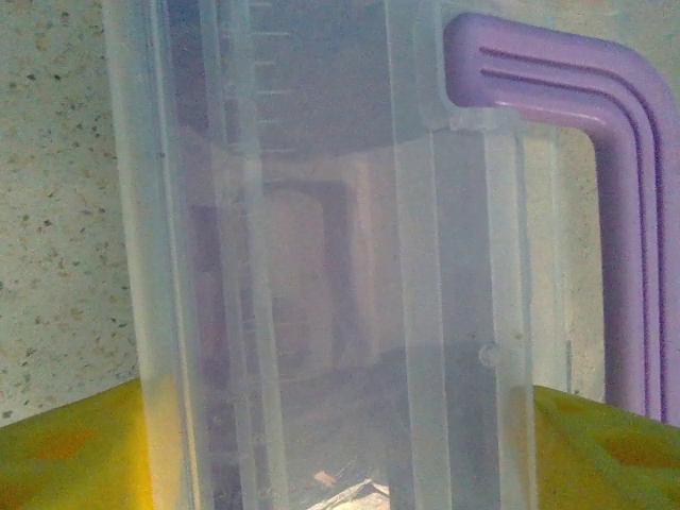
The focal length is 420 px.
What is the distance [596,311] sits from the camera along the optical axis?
0.344 m

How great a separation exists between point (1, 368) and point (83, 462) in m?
0.138

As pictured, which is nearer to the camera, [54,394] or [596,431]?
[596,431]

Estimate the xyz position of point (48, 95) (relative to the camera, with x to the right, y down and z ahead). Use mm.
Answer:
(-119, -65, 167)

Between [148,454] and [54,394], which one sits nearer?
[148,454]

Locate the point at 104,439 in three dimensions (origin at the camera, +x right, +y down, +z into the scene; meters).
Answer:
(-0.039, 0.031, 0.068)

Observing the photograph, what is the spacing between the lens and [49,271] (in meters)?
0.168

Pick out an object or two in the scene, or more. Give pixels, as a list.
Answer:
- clear case (319, 266)
- purple handle (627, 211)

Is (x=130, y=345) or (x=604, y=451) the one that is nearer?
(x=604, y=451)

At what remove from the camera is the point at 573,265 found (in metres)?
0.326

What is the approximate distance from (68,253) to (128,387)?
0.114 m

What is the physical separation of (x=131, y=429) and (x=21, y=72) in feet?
0.532

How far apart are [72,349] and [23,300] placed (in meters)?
0.027

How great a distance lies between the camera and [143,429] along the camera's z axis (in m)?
0.079

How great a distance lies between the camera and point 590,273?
33.7 centimetres

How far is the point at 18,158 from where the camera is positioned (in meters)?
0.163

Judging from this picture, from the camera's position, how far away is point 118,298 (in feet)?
0.590

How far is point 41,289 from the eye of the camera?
0.548 ft
